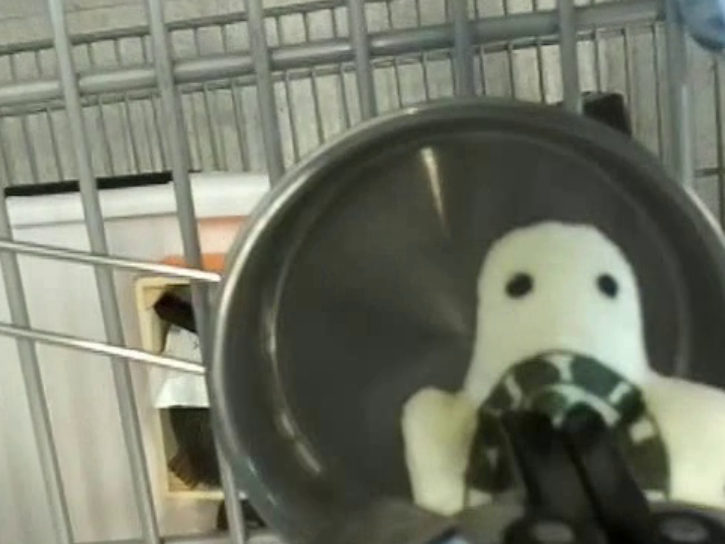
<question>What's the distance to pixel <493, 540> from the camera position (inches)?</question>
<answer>5.2 in.</answer>
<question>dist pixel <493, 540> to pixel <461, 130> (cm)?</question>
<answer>10.3 cm.</answer>
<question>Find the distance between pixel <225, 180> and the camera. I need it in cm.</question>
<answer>65.9 cm.</answer>
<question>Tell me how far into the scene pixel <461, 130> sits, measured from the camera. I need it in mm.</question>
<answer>216 mm.</answer>
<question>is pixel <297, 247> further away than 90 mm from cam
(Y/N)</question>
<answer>Y.</answer>
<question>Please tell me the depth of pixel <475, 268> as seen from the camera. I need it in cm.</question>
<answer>22.4 cm.</answer>
